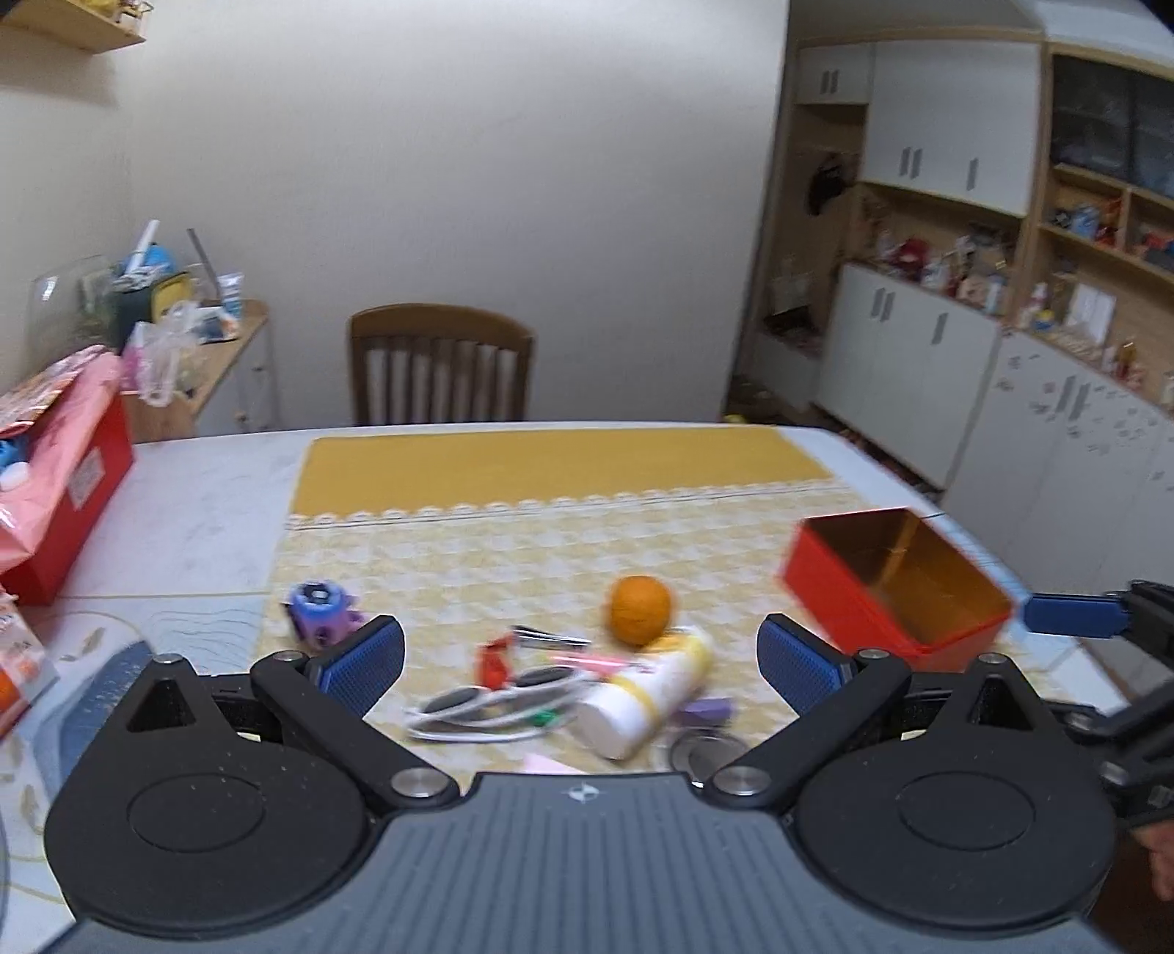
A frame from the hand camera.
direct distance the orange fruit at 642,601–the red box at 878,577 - 0.317 metres
